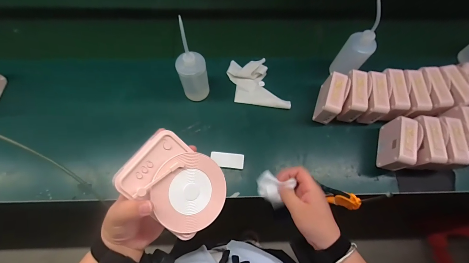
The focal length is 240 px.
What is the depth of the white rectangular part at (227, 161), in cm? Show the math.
Endpoints: (210, 158), (244, 162)
True size ≈ 9.4 cm
Apparent size = √((244 - 210)² + (162 - 158)²) = 34 px
Depth = focal length × true size / apparent size = 240 × 9.4 / 34 = 66.4 cm
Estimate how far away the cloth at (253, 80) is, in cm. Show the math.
Endpoints: (234, 101), (290, 101)
True size ≈ 17.6 cm
Apparent size = 290 - 234 = 56 px
Depth = focal length × true size / apparent size = 240 × 17.6 / 56 = 75.4 cm
